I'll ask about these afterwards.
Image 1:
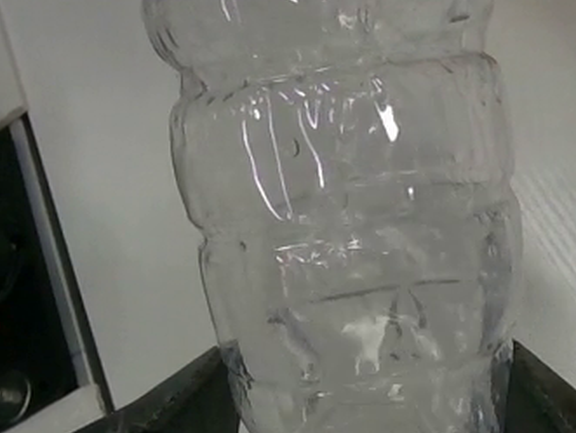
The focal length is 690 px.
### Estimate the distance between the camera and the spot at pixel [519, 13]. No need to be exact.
35 cm

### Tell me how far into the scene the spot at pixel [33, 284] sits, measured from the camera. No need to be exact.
42 cm

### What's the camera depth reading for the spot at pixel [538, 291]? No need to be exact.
30 cm

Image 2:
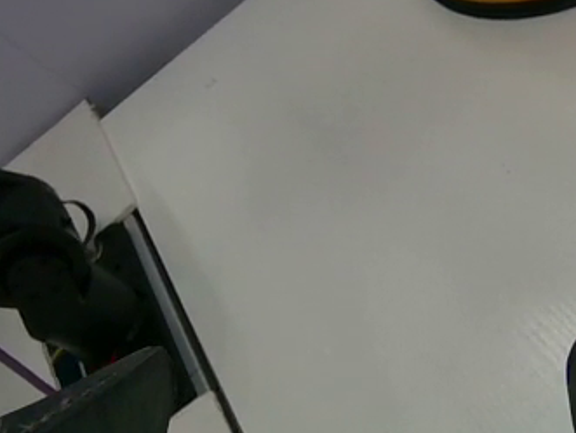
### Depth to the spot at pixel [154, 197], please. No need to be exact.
60 cm

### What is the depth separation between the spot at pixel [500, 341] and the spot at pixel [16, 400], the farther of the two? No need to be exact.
19 cm

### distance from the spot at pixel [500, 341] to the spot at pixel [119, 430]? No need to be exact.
29 cm

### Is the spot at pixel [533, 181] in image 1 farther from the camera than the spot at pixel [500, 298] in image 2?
No

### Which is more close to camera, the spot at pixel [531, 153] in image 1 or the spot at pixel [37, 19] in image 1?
The spot at pixel [531, 153] in image 1

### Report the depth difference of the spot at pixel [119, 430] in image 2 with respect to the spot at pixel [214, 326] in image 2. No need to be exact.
-37 cm

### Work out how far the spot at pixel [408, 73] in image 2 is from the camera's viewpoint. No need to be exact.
52 cm

